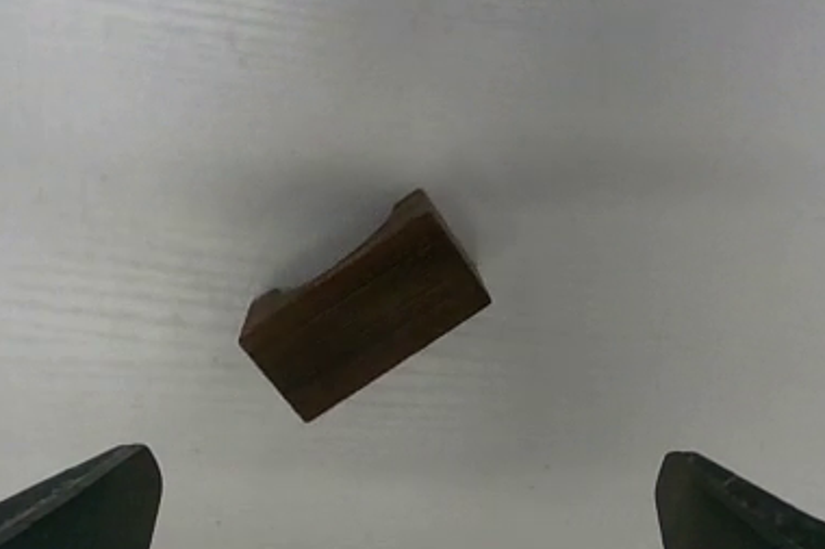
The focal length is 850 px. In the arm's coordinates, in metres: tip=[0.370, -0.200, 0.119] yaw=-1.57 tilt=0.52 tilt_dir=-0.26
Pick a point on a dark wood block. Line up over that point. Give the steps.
Dark wood block: pixel (324, 335)
Going straight down, the gripper lands at: (376, 335)
Error right in the image: about -0.013 m
Error up in the image: about 0.000 m
Image right, in the arm's axes = (cos(yaw), sin(yaw)) = (cos(-1.57), sin(-1.57)) = (0.001, -1.000)
Image up, in the arm's axes = (-sin(yaw), cos(yaw)) = (1.000, 0.001)
Move = error right * image right + error up * image up = -0.013 * (0.001, -1.000) + 0.000 * (1.000, 0.001) = (0.000, 0.013) m
Target = tip + move = (0.370, -0.200) + (0.000, 0.013) = (0.370, -0.187) m
Distance to move = sqrt(0.000^2 + 0.013^2) = 0.013 m
Lined up before moving (within 0.02 m)? 0.013 < 0.02, so yes
